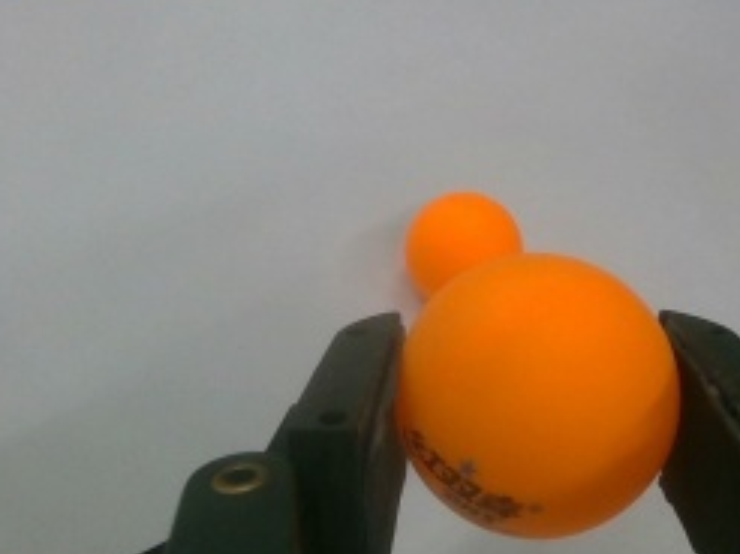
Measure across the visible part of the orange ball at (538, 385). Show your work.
Physical size ~ 3.2 cm
Edges: (538, 254), (538, 537)
Apparent size = 537 - 254 = 283 px
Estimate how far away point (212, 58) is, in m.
0.273
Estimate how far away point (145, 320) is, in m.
0.202
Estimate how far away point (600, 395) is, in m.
0.068
